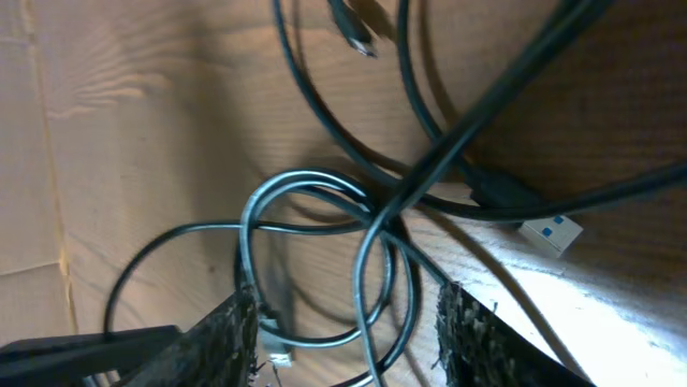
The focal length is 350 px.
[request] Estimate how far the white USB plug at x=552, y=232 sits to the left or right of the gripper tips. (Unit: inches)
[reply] Taken left-right from the claw, the white USB plug at x=552, y=232 is located 2.5 in to the right.
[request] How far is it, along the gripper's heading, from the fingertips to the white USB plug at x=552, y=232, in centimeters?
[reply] The forward distance from the fingertips along the tool axis to the white USB plug at x=552, y=232 is 1.9 cm.
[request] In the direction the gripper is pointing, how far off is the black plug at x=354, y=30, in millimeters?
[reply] The forward offset of the black plug at x=354, y=30 from the gripper's fingertips along the tool axis is 87 mm.
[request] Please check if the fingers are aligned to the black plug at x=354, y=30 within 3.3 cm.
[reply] no
